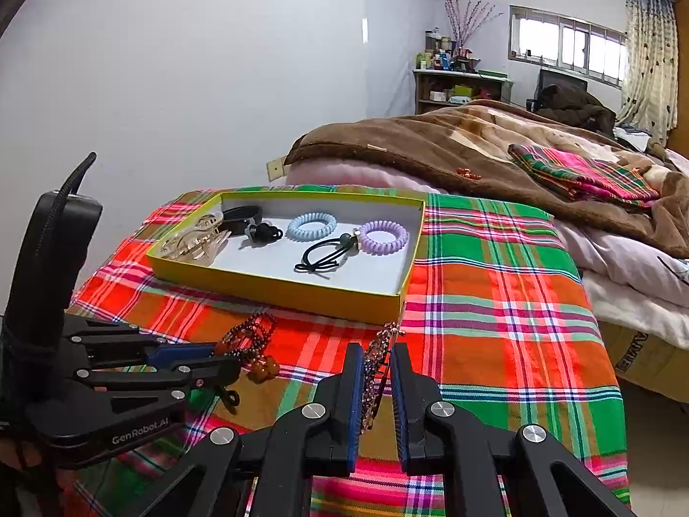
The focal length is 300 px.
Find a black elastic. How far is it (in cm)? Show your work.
Pixel: (347, 242)
Endpoints: (295, 265), (354, 246)
Span in pixels = sqrt((354 - 295)^2 + (265 - 246)^2) = 62 px
Physical span ≈ 5.9 cm
Distance = focal length * physical span / span in pixels = 300 * 5.9 / 62 = 28.5 cm
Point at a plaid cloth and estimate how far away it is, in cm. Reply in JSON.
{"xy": [498, 320], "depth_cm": 21.7}
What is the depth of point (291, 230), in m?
0.31
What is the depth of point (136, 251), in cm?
31.2
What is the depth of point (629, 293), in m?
0.38
